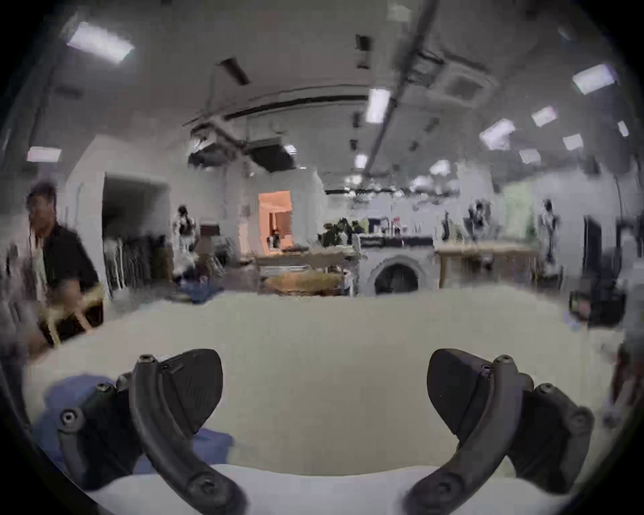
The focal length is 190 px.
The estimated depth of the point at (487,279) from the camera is 9.7 feet.
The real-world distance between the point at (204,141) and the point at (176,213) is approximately 7.2 feet.
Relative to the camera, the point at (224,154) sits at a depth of 15.4 feet.
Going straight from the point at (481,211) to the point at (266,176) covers 21.4 feet.
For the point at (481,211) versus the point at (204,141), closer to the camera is the point at (481,211).
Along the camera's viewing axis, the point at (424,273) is 4.3 feet out.
